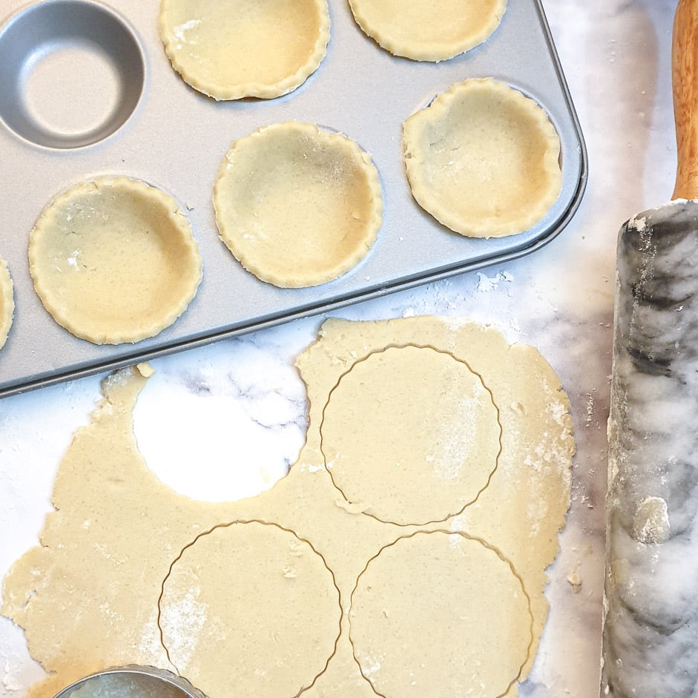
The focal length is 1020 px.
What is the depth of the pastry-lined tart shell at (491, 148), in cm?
45.5
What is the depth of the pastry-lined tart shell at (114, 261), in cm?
45.0
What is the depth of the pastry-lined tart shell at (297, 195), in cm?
45.4
